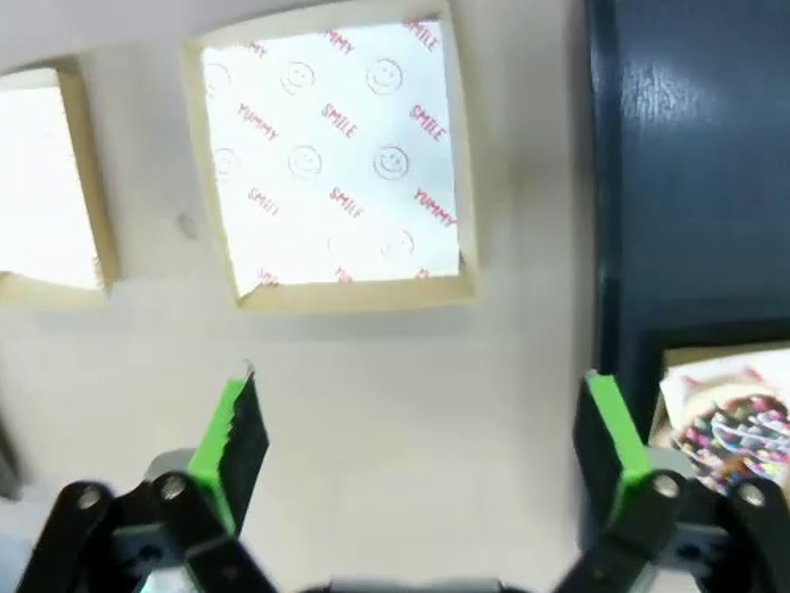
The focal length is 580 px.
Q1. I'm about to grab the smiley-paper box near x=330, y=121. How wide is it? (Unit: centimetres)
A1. 13.4

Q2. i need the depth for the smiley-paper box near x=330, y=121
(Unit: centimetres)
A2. 28.8

